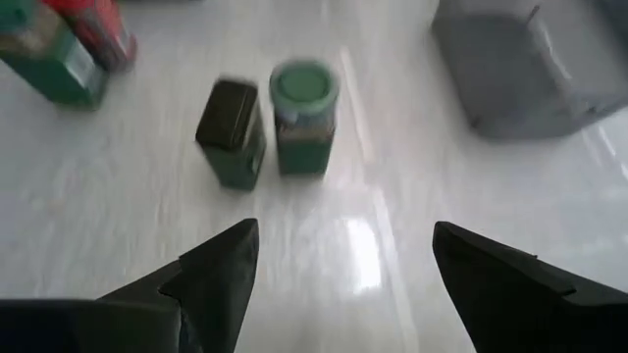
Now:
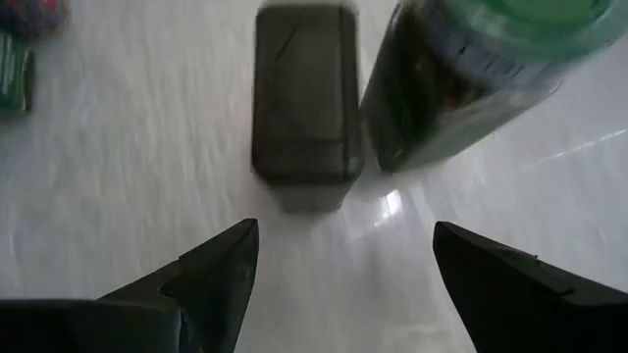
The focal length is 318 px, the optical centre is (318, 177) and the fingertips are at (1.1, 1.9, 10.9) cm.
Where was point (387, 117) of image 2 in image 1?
[276, 149]
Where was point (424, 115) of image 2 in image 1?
[280, 136]
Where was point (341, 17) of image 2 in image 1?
[249, 90]
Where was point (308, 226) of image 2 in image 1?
[232, 200]
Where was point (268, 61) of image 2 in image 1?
[213, 101]
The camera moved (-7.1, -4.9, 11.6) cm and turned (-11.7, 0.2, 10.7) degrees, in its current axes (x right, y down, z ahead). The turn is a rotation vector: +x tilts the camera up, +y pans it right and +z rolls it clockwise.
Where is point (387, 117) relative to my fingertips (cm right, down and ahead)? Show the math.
In image 1: (276, 149)
Lens distortion: small
Corrected for the turn = (276, 149) rotated by (11.7, -0.2, -10.7) degrees = (262, 91)
Parallax in x = 262 - 387 = -125 px
Pixels from centre = 262 - 318 = -56 px
Depth = (focal length * move right - pixels from centre * move ahead) / parallax = (318 * (-7.1) - (-56) * 11.6) / (-125) = (-2257.8 - (-649.6)) / (-125) = -1608.2 / (-125) = 12.9 cm
Right of the camera = (x - centre x) * depth / focal length = (387 - 318) * 12.9 / 318 = 2.8 cm
Down from the camera = (y - centre y) * depth / focal length = (117 - 177) * 12.9 / 318 = -2.4 cm
Offset = (right, down, depth) - fingertips = (2.8, -2.4, 12.9) - (1.1, 1.9, 10.9) = (1.7, -4.3, 2.0) cm
Between the fingers? no
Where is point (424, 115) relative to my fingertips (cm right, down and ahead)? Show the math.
In image 1: (280, 136)
Lens distortion: small
Corrected for the turn = (280, 136) rotated by (11.7, -0.2, -10.7) degrees = (264, 76)
Parallax in x = 264 - 424 = -160 px
Pixels from centre = 264 - 318 = -54 px
Depth = (focal length * move right - pixels from centre * move ahead) / parallax = (318 * (-7.1) - (-54) * 11.6) / (-160) = (-2257.8 - (-626.4)) / (-160) = -1631.4 / (-160) = 10.2 cm
Right of the camera = (x - centre x) * depth / focal length = (424 - 318) * 10.2 / 318 = 3.4 cm
Down from the camera = (y - centre y) * depth / focal length = (115 - 177) * 10.2 / 318 = -2.0 cm
Offset = (right, down, depth) - fingertips = (3.4, -2.0, 10.2) - (1.1, 1.9, 10.9) = (2.3, -3.9, -0.7) cm
Between the fingers? no
